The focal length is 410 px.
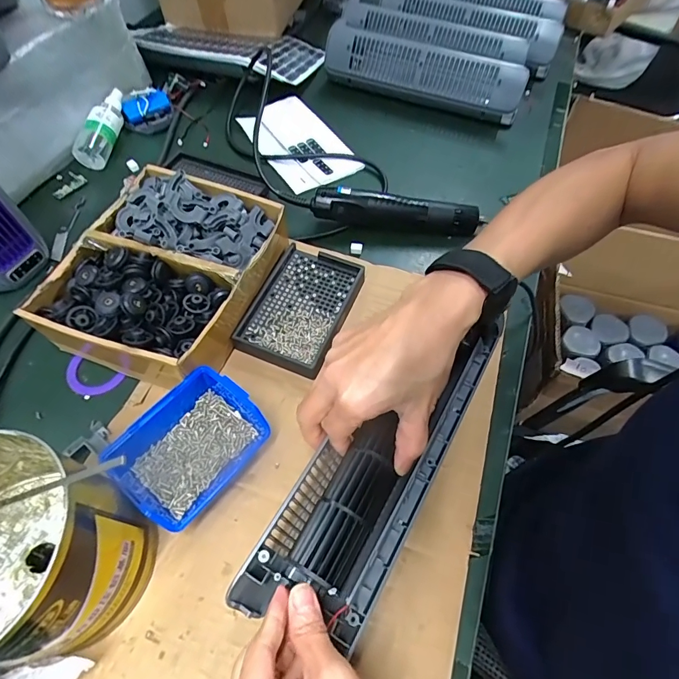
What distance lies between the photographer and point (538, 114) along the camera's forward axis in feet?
2.528

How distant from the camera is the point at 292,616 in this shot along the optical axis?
24.9cm

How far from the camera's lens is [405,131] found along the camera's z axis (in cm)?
67.2

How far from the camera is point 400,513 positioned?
0.973 ft

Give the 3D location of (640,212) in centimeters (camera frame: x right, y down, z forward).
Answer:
(22.5, -9.5, 31.0)

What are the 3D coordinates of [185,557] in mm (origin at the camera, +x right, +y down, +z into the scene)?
(-120, 170, 323)

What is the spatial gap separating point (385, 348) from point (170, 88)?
0.621 meters

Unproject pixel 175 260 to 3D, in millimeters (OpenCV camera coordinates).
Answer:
(-153, -73, 386)

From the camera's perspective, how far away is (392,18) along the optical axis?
68.8cm

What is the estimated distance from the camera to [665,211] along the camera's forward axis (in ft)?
0.965

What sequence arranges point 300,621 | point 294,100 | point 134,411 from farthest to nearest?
point 294,100 → point 134,411 → point 300,621

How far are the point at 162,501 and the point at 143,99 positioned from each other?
0.573 meters

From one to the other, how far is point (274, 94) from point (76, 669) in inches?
27.61

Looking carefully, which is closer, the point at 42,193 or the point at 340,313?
the point at 340,313

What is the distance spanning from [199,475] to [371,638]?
0.179m

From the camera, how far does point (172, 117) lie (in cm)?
61.2

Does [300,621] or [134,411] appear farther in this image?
[134,411]

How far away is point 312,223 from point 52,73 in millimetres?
390

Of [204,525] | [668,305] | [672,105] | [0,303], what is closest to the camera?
[204,525]

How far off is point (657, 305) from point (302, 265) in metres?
0.904

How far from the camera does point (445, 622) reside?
0.987 ft

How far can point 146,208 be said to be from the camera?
1.353ft

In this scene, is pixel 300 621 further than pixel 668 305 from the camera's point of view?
No
